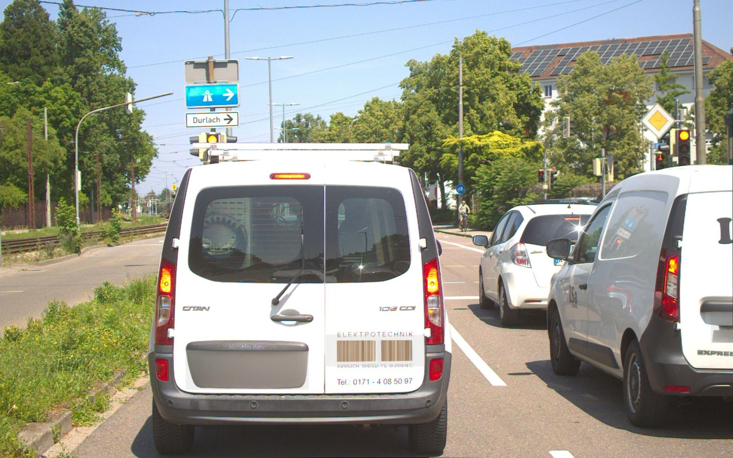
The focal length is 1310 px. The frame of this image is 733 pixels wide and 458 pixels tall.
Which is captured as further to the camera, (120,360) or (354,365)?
(120,360)

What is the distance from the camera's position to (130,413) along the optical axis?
9429 millimetres

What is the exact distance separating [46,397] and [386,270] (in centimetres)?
285

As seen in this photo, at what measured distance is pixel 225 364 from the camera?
7371 millimetres

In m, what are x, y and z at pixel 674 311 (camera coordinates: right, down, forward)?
(1.96, 0.55, 8.27)

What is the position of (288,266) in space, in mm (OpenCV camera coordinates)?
(-519, 287, 9010)

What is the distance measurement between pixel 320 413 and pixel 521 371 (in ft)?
16.8

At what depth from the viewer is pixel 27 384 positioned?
31.2 ft

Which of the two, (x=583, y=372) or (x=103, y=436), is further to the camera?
(x=583, y=372)

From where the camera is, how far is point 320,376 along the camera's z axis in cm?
727

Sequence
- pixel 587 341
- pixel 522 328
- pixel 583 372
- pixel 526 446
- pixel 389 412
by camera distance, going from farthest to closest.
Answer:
1. pixel 522 328
2. pixel 583 372
3. pixel 587 341
4. pixel 526 446
5. pixel 389 412

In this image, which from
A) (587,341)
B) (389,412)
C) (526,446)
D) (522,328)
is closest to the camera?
(389,412)

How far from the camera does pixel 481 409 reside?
31.6 feet

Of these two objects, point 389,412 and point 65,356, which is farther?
point 65,356

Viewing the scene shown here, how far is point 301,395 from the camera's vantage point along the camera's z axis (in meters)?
7.28

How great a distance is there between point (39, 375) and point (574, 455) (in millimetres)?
4069

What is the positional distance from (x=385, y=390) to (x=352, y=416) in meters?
0.25

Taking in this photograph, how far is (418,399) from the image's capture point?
734 centimetres

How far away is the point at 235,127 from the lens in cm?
2916

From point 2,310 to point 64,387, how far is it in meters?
10.9

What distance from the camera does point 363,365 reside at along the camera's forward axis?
726 cm

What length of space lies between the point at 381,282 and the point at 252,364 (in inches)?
33.6

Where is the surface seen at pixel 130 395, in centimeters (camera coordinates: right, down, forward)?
(-184, 133, 1027)
